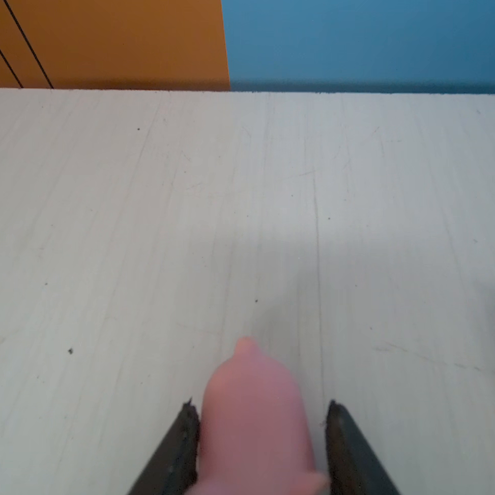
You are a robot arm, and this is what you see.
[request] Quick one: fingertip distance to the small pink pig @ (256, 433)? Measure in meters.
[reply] 0.014 m.
